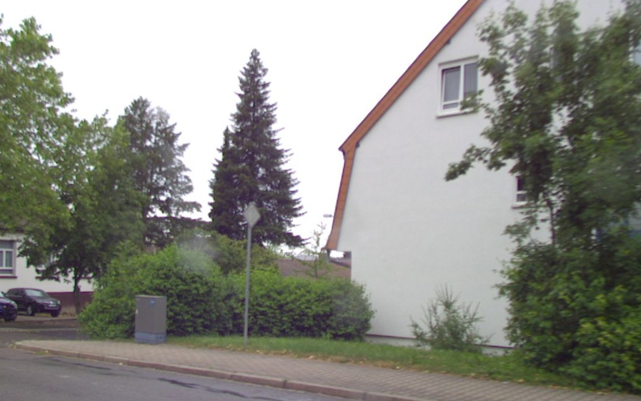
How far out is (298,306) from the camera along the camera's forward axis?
58.2 ft

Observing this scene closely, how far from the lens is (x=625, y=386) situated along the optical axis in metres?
8.69

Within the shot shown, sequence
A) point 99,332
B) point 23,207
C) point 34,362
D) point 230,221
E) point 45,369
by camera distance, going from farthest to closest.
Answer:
point 230,221 > point 23,207 > point 99,332 > point 34,362 > point 45,369

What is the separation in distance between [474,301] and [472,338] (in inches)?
52.2

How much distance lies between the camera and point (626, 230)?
35.9ft

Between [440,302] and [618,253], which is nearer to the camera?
[618,253]

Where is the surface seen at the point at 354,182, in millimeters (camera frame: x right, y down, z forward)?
(1019, -527, 20784)

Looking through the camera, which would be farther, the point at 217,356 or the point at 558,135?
the point at 217,356

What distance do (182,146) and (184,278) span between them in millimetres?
40552

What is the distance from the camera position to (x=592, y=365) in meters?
9.07

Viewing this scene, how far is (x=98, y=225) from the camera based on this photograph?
24805mm

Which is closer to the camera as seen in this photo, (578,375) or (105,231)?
(578,375)

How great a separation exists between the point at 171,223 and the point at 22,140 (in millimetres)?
24987

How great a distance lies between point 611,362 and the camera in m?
8.82

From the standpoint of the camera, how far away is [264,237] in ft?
141

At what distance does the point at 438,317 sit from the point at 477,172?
4.40 m

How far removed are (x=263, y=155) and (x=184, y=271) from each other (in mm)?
30210

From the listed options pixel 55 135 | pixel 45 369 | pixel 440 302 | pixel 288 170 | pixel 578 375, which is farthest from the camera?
pixel 288 170

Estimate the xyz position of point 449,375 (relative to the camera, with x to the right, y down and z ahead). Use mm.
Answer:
(1914, 2568, 9636)

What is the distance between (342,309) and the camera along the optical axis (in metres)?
18.2

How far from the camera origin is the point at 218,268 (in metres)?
17.3

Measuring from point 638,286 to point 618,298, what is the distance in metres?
0.53

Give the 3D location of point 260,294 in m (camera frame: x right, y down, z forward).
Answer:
(-1.70, 2.57, 17.66)
